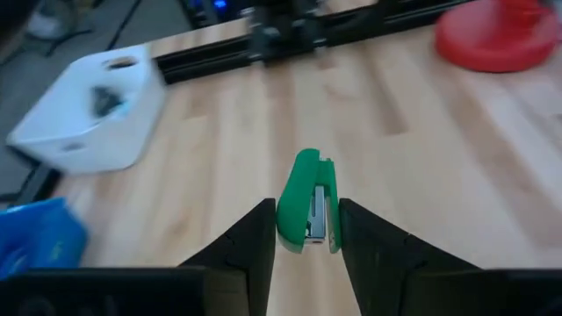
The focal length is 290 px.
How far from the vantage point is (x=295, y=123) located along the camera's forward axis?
382 millimetres

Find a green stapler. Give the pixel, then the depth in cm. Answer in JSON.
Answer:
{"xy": [306, 204], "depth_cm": 9.9}

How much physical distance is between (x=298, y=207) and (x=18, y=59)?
13.521 ft

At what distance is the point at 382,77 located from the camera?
0.40 metres

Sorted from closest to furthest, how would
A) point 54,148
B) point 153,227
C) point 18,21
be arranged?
point 153,227 → point 54,148 → point 18,21

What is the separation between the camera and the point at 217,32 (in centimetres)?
59.6

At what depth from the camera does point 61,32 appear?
290.3cm

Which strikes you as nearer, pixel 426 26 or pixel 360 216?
pixel 360 216

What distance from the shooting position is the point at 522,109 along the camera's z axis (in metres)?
0.32

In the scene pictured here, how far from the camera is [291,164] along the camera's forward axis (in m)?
0.34

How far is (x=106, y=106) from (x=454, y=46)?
543 mm

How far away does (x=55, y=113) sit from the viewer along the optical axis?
0.42 metres

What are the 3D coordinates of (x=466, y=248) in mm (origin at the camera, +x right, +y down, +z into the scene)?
(159, 76, 244)

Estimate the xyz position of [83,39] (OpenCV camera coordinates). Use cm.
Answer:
(-209.4, -128.1, 296.1)

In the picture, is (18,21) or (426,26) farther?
(18,21)

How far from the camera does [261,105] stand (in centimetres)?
42.0

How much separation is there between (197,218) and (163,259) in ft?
0.18

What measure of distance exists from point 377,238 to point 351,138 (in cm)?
28.5
